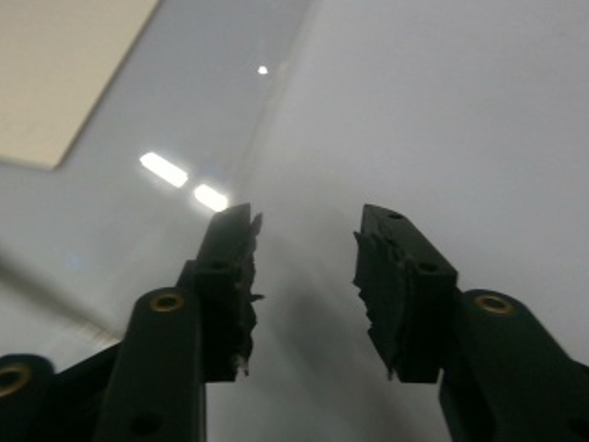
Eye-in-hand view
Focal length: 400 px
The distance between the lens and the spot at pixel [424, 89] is 177 millimeters.
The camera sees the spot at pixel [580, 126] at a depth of 169 millimeters.
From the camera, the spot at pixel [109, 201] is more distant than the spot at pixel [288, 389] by 25 millimeters.
